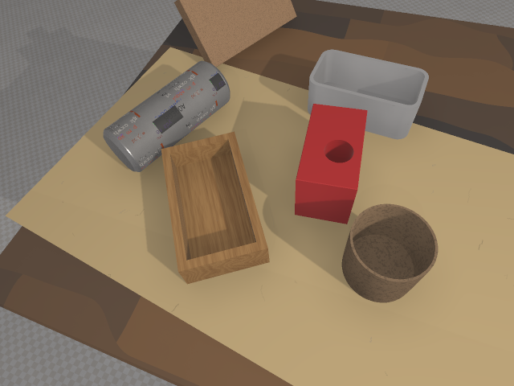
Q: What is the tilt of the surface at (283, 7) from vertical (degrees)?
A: 33
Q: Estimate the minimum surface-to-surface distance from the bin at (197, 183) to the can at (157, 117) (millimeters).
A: 6
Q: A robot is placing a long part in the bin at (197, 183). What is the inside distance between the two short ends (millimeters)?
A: 114
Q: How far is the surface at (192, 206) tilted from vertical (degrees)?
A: 90
